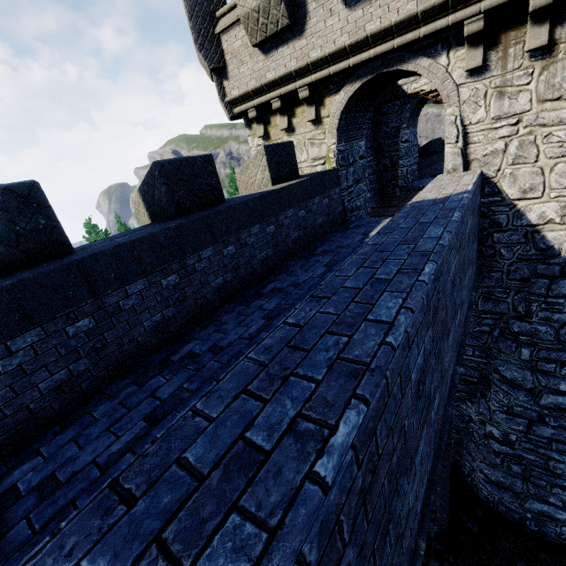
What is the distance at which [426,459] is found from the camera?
299 centimetres

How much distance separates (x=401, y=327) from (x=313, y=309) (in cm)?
73

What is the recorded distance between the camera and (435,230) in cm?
355

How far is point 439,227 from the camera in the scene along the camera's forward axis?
3.61 meters

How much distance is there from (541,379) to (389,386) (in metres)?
8.77

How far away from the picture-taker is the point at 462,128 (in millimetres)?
6570

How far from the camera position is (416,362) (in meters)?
2.21

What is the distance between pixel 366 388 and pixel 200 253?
3.98 meters

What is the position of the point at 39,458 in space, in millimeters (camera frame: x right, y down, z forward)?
(-2532, 1825, 2941)

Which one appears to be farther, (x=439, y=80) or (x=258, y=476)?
(x=439, y=80)

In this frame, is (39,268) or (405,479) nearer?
(405,479)

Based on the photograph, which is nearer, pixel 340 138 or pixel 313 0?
pixel 313 0

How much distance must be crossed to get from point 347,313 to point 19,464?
3.70 metres

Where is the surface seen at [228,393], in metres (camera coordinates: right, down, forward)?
(-0.33, 0.67, 1.71)

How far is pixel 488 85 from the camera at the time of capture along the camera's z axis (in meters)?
6.09

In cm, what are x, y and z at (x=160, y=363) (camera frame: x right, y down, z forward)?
(-177, 116, 409)

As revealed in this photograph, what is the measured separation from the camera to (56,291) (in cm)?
331

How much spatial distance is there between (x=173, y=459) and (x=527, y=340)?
30.9ft

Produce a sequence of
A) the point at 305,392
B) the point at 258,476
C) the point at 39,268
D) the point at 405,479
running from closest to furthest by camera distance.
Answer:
the point at 258,476
the point at 305,392
the point at 405,479
the point at 39,268

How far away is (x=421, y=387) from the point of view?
2.46m

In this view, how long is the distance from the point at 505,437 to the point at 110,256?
1146 cm

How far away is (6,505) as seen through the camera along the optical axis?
2.54 meters

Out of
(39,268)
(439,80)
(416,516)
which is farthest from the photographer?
(439,80)
